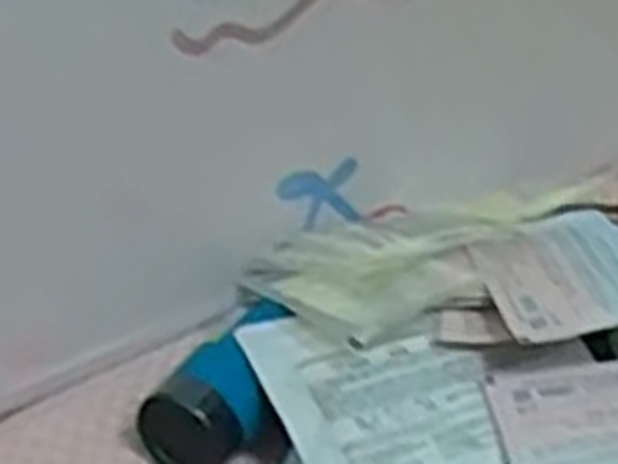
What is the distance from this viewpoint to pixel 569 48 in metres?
0.808

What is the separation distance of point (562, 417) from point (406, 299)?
0.100 meters

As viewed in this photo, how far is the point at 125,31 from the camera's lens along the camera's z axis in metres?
0.614

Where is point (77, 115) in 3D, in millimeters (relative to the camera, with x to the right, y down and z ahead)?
(-110, -55, 634)

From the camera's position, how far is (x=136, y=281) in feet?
2.286

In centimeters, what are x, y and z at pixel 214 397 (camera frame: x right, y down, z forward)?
(-4.5, 8.0, 63.4)

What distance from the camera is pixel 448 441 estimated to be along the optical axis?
603 millimetres

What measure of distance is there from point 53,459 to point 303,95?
8.79 inches

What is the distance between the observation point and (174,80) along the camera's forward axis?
2.108 ft

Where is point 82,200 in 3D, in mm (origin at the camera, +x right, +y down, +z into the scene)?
(-112, -16, 663)

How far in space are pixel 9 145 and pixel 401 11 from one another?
0.710 feet

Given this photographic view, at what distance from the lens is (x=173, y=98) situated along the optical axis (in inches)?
25.59

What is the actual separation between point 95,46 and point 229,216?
0.132 metres

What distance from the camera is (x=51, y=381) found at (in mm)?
688

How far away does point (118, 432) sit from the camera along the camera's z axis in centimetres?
66.7

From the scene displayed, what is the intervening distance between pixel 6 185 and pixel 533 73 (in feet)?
1.093

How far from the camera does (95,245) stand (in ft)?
2.219

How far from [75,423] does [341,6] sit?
0.252m
